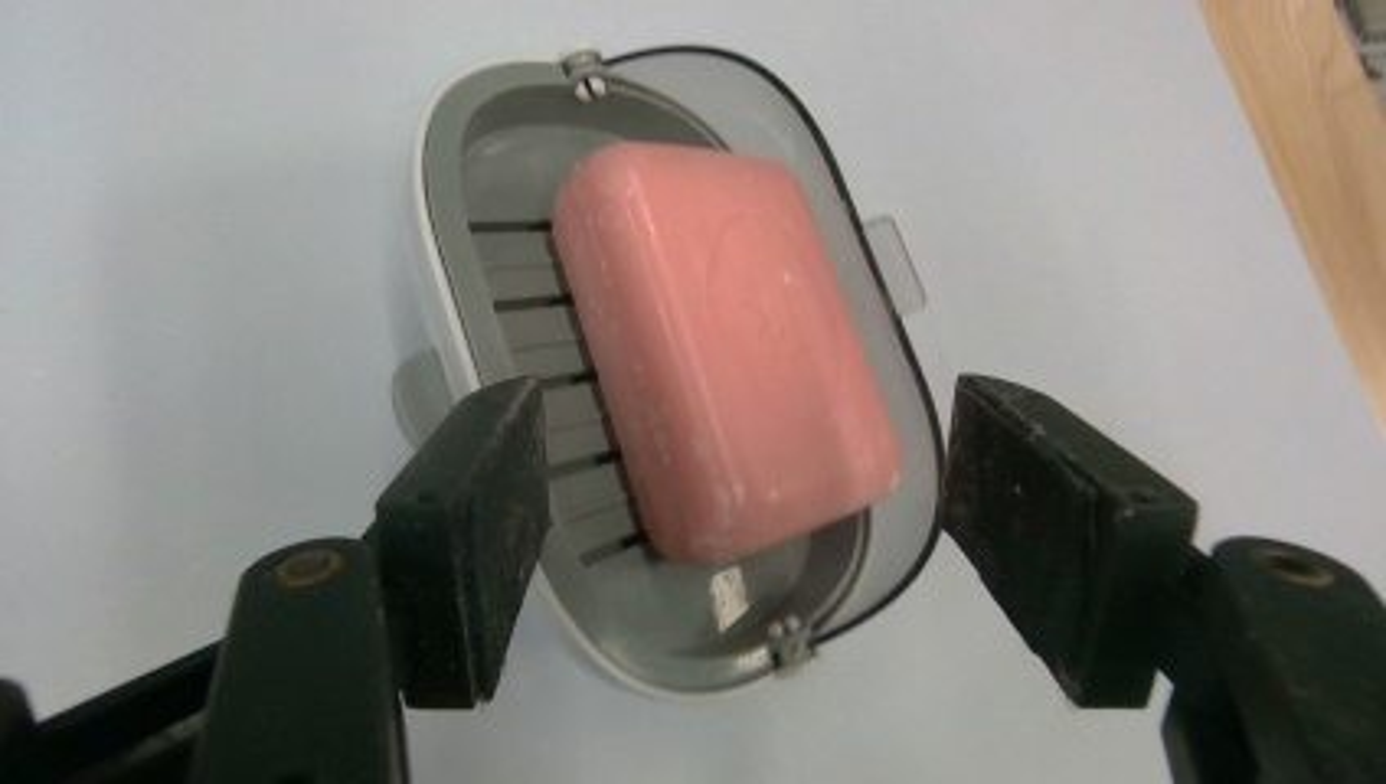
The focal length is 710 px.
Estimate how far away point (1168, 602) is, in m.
0.067
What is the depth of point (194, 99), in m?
0.180
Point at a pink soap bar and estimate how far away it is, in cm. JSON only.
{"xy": [756, 442], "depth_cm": 12.3}
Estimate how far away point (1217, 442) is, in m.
0.208
